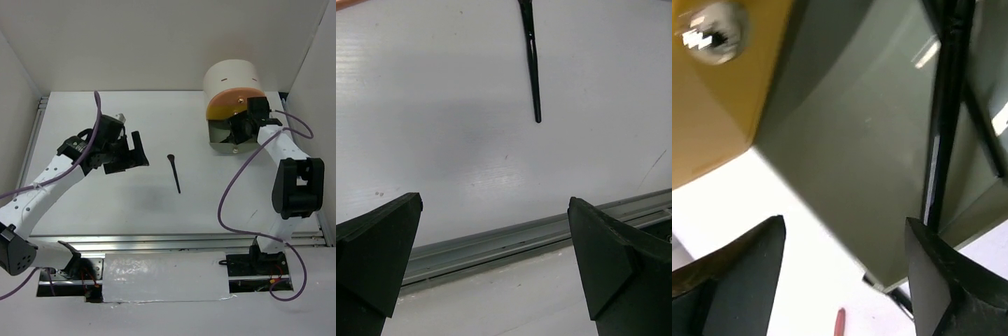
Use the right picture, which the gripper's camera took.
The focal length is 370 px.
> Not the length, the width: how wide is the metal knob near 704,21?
approximately 0.021 m
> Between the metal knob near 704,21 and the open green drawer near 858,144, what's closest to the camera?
the metal knob
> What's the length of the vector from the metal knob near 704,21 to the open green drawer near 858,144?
approximately 0.122 m
